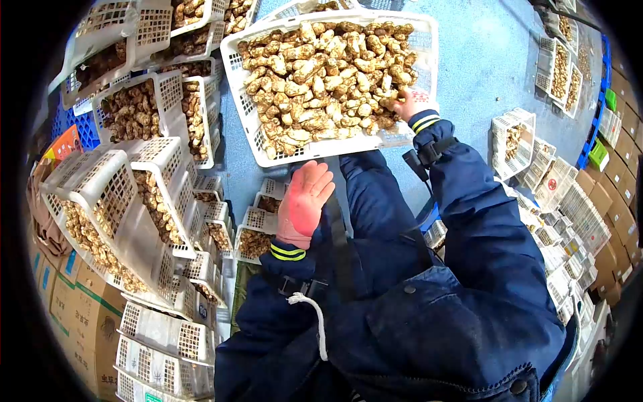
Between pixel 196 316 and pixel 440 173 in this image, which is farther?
pixel 196 316

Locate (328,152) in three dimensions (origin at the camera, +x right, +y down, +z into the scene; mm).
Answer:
(-21, -126, 520)

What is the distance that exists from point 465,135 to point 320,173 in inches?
44.17

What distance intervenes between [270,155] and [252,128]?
88 millimetres

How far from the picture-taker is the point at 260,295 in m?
0.297

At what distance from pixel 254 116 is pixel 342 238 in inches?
14.22

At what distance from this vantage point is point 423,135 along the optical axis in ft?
1.105

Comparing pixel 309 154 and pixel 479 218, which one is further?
pixel 309 154

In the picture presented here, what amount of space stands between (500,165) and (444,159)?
4.134ft

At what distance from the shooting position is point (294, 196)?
0.334 metres

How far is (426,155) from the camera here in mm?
359

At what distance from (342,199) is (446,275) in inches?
21.25

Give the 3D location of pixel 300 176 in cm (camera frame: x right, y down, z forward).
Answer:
(-6.1, -4.1, 34.6)

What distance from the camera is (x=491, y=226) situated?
0.802 ft

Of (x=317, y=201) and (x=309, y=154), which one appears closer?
(x=317, y=201)

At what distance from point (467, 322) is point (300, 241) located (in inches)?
11.04

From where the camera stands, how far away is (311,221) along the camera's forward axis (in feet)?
1.228

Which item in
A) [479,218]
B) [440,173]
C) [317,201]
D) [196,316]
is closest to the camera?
[479,218]

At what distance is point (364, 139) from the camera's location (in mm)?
519

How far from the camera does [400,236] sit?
1.529ft

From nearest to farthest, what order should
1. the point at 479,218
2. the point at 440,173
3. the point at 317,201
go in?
the point at 479,218, the point at 440,173, the point at 317,201

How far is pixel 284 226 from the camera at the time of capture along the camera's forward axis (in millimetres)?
332

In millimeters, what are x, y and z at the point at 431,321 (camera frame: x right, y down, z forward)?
(90, 114, 155)
